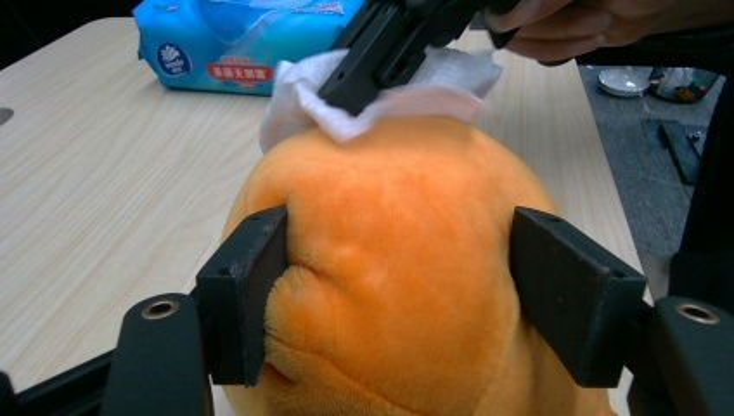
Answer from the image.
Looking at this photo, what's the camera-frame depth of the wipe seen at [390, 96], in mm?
125 millimeters
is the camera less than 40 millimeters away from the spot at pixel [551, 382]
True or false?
False
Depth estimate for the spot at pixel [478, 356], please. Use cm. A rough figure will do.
8 centimeters
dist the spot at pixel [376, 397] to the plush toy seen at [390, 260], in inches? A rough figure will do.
1 inch
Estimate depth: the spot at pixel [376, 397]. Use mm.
77 millimeters
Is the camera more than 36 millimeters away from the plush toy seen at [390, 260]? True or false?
True
